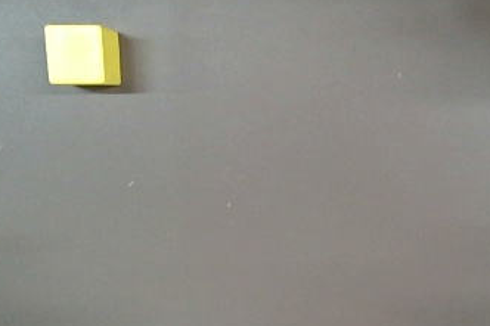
[request] Compute the depth of the yellow block at x=81, y=53 in camera coordinates.
[reply] 48.8cm
[request] How wide should I open the fingers to get around the yellow block at x=81, y=53?
[reply] 6.0cm
